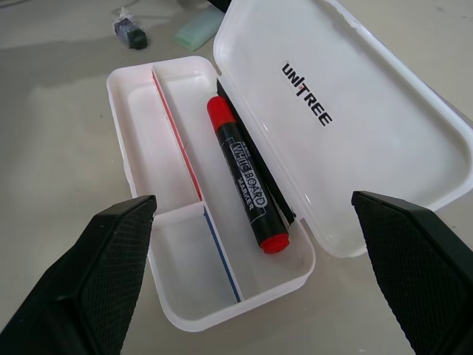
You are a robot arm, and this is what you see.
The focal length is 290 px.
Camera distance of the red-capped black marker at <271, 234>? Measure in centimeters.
About 14.9cm.

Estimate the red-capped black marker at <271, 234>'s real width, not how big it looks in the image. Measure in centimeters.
1.4cm

